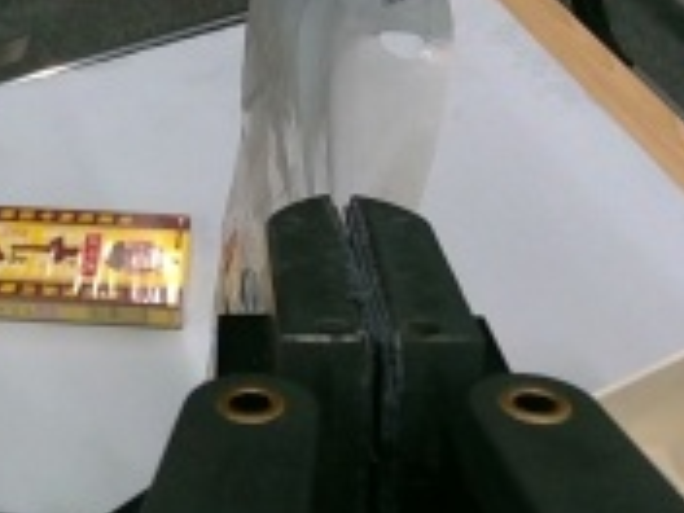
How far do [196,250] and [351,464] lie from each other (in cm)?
39.9

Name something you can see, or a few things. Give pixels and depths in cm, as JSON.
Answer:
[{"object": "bag", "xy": [340, 79], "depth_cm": 13.0}]

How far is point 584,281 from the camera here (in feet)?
1.59

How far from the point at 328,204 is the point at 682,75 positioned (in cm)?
157.3

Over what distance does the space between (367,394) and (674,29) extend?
5.595 ft

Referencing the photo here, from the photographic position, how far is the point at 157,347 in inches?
17.10

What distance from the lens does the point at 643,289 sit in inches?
19.10

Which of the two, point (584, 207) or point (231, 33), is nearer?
point (584, 207)

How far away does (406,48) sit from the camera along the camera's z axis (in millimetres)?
132

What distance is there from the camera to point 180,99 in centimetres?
54.0

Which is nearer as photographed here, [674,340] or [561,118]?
[674,340]

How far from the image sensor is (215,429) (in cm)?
6.7

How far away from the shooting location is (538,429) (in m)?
0.07

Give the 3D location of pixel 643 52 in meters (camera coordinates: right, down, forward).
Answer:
(0.543, -0.372, 1.567)

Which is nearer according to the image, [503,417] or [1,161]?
[503,417]

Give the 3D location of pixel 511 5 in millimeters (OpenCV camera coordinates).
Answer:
(128, -192, 649)

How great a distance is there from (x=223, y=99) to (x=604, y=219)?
247 mm

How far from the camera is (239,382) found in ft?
0.24
